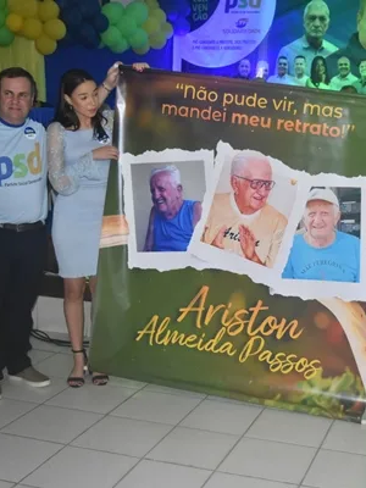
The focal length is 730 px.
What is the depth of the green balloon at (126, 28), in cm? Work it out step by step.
Opposite edges: (120, 18), (134, 33)
Actual size: about 18.2 cm
Size in the image = sqrt((134 - 120)^2 + (33 - 18)^2) = 21 px
Depth = focal length * actual size / size in the image = 730 * 18.2 / 21 = 632.7 cm
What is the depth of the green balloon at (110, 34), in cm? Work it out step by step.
Opposite edges: (103, 43), (118, 29)
Actual size: about 18.9 cm
Size in the image = sqrt((118 - 103)^2 + (43 - 29)^2) = 21 px
Depth = focal length * actual size / size in the image = 730 * 18.9 / 21 = 657.0 cm
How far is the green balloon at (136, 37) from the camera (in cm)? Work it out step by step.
Opposite edges: (138, 27), (138, 49)
Actual size: about 20.2 cm
Size in the image = 49 - 27 = 22 px
Depth = focal length * actual size / size in the image = 730 * 20.2 / 22 = 670.3 cm
